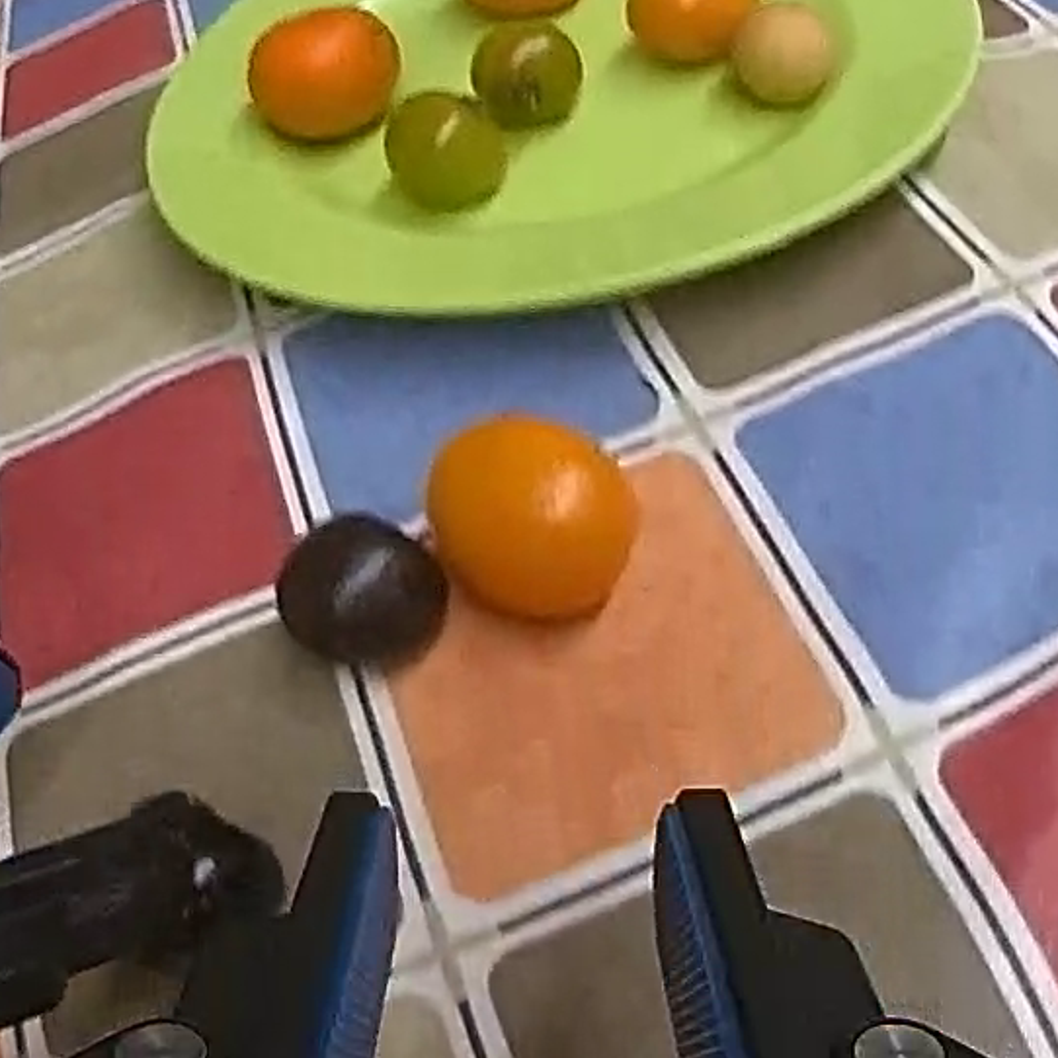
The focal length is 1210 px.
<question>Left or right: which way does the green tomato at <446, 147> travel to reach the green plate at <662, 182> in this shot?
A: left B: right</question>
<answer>B</answer>
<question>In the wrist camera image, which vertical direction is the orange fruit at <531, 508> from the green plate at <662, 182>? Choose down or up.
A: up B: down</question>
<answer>B</answer>
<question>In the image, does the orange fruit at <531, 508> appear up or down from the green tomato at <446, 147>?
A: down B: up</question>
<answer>A</answer>
